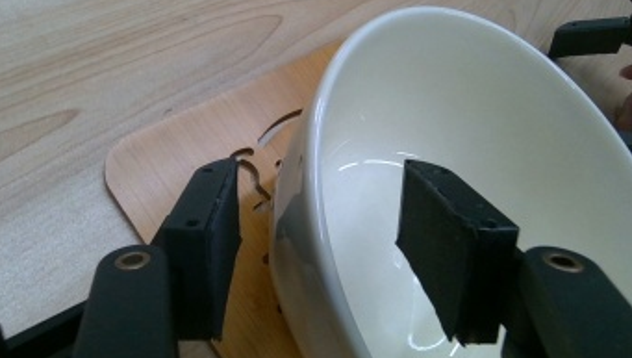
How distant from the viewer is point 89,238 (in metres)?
0.11

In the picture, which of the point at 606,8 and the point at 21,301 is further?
the point at 606,8

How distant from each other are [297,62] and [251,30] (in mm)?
24

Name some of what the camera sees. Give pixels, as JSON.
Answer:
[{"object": "bowl", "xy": [467, 104]}]

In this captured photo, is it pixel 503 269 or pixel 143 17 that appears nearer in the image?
pixel 503 269

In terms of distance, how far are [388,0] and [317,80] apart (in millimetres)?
87

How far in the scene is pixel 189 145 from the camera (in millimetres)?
134

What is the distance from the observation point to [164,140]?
130mm

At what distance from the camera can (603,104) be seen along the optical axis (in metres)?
0.30

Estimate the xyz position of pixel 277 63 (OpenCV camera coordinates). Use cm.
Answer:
(-1.7, -4.9, 16.8)

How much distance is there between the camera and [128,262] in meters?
0.07

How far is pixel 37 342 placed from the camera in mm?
60

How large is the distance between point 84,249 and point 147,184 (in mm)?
26

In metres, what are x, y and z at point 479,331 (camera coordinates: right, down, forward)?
(0.030, 0.028, 0.078)

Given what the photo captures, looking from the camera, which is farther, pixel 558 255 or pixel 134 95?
pixel 134 95

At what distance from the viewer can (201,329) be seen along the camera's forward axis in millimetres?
74

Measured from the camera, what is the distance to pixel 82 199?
114mm

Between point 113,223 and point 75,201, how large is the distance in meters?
0.01
